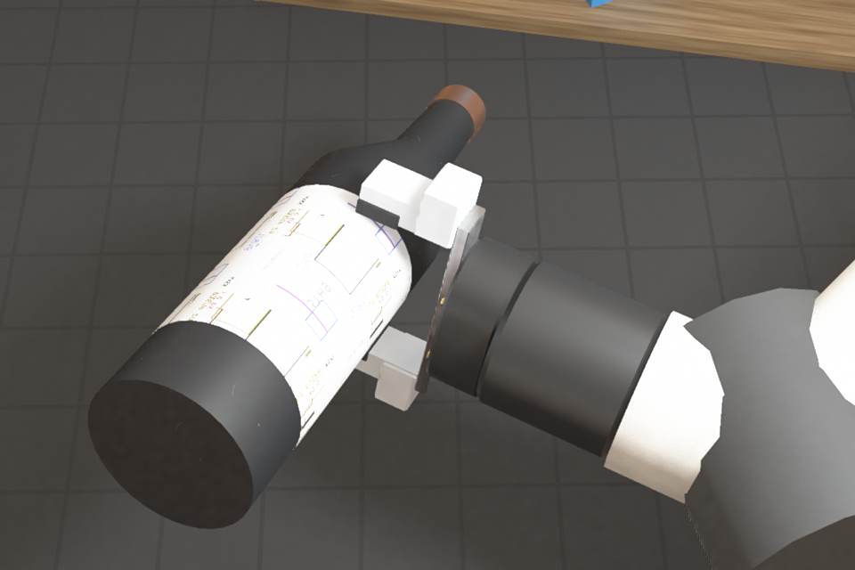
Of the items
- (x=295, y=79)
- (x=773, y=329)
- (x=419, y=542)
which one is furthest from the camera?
(x=295, y=79)

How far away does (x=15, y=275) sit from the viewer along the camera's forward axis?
849 millimetres

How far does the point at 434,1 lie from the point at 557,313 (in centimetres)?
40.8

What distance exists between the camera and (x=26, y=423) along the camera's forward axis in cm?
79.0

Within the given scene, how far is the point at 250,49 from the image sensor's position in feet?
3.144

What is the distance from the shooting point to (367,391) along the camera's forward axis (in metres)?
0.803

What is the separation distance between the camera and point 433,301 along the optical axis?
0.839 m

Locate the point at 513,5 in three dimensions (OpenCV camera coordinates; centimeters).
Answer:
(5.9, -19.1, 96.3)

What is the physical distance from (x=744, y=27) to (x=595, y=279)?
0.751ft

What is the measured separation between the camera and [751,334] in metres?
0.604

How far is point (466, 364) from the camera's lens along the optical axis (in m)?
0.641

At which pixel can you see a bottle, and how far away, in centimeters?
(271, 332), 57.1 centimeters

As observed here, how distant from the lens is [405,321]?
0.830m

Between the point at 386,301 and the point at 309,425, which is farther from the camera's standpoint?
the point at 386,301

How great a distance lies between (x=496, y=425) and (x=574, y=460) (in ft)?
0.158

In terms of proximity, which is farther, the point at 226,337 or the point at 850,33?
the point at 850,33

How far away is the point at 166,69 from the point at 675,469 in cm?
49.5

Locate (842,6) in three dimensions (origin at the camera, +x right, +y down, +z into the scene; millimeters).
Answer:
(284, -190, 964)
